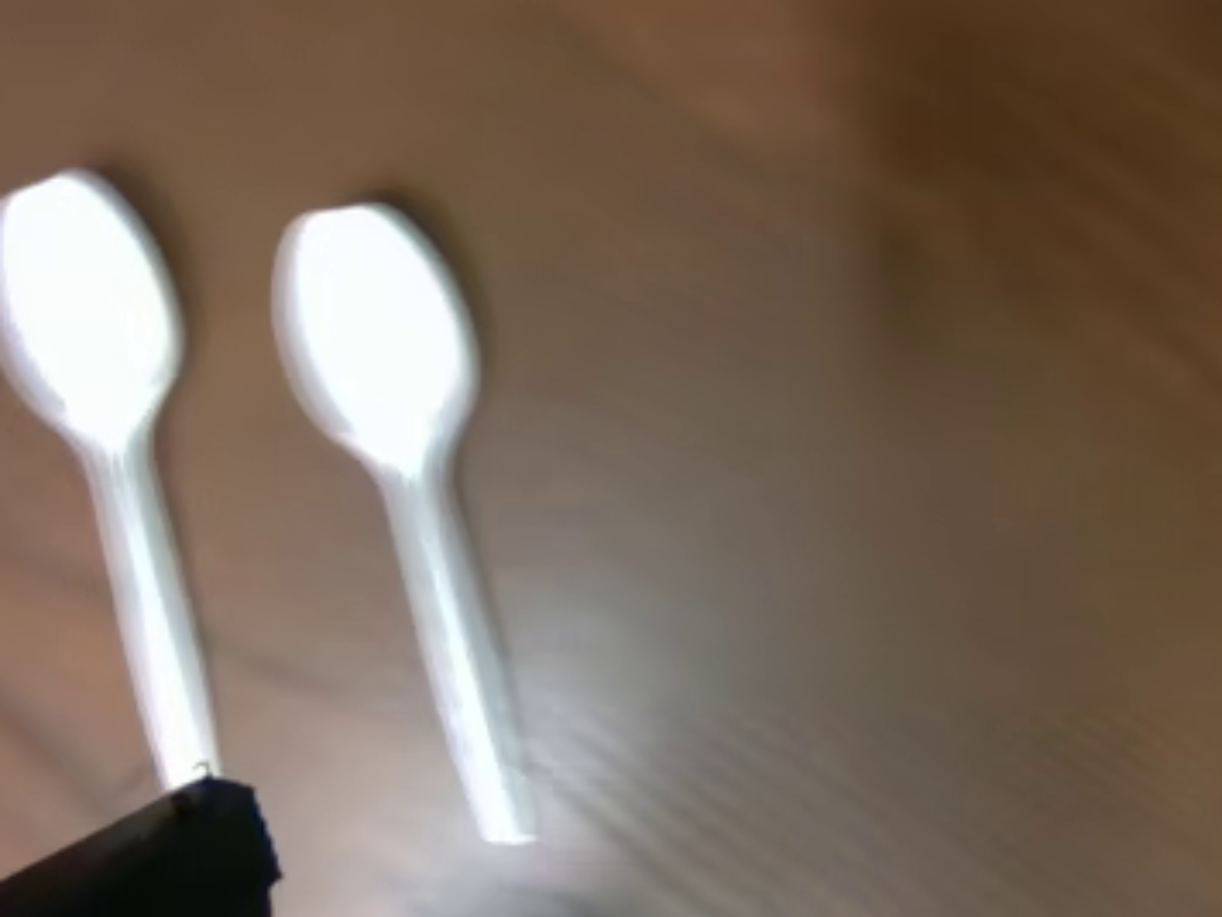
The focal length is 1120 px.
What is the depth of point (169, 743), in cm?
29.8
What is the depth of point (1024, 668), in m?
0.290
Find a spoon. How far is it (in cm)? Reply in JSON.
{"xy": [372, 310], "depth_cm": 28.1}
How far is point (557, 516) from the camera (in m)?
0.291
